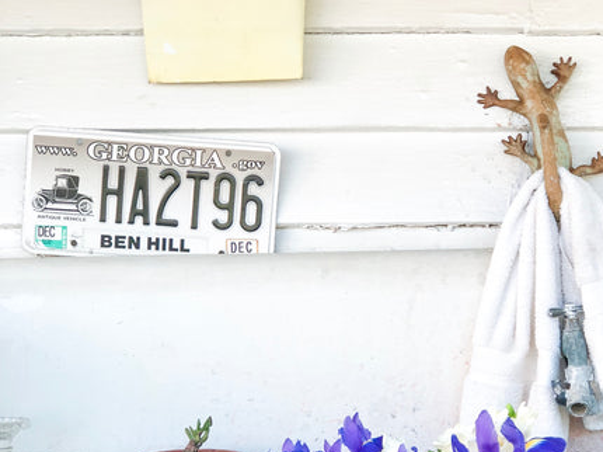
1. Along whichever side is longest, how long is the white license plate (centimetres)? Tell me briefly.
The longest visible dimension of the white license plate is 30 cm.
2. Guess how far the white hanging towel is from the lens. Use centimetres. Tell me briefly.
The camera sees the white hanging towel at a depth of 208 cm.
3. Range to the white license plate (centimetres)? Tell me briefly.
The depth of the white license plate is 212 cm.
